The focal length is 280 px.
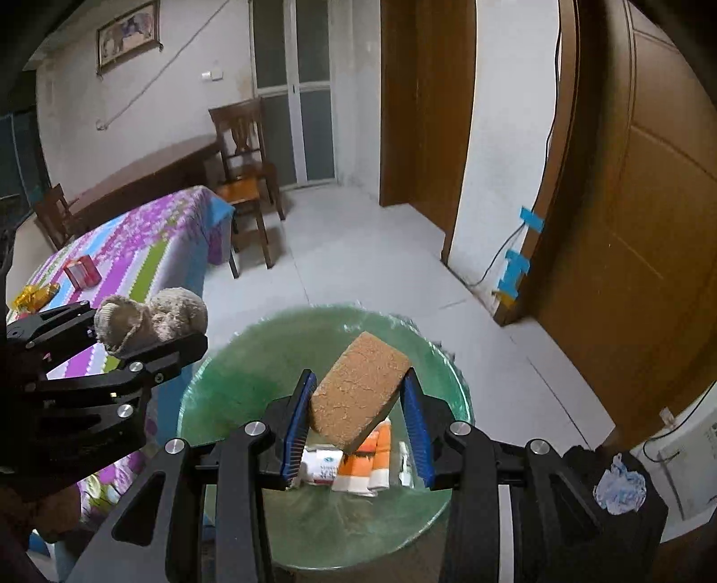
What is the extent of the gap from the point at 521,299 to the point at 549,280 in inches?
7.11

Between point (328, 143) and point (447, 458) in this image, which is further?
point (328, 143)

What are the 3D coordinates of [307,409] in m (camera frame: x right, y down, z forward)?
(-0.021, 0.042, 0.105)

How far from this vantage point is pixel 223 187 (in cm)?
142.3

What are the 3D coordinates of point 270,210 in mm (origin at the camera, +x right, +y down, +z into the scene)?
(-738, -809, 2148)

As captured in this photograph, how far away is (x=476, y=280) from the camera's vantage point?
1.310 meters

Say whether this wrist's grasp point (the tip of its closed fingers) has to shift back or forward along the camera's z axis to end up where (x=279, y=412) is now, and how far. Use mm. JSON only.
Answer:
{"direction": "back", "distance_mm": 39}

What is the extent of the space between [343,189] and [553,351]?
7.137 feet

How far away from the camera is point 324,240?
178.2 centimetres

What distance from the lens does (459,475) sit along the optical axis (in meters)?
0.063

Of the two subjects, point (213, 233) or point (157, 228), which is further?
point (213, 233)

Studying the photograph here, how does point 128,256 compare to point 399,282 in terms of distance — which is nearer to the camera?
point 128,256

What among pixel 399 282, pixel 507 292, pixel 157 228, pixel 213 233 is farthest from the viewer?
pixel 399 282

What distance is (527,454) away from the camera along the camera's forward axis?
0.205 ft

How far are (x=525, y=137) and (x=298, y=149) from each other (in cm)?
202.8

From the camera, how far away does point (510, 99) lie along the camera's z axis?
0.705m

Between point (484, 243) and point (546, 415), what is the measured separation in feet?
2.714

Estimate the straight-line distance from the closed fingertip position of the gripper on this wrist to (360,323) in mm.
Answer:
142

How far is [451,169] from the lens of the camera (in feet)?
4.971

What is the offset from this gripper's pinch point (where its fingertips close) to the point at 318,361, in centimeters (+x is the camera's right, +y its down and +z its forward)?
(-4.4, 2.3, 16.1)

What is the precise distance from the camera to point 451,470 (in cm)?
6.4

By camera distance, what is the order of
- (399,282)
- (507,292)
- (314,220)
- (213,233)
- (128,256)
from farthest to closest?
(314,220) → (399,282) → (507,292) → (213,233) → (128,256)

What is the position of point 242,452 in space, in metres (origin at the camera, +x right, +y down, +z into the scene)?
(-0.033, 0.041, 0.065)

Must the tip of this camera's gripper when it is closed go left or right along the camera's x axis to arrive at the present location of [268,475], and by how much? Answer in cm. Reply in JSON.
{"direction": "left", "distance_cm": 2.6}

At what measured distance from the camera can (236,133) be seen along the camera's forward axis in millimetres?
1742

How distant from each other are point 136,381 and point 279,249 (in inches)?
67.36

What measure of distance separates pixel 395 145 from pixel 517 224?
1.266 m
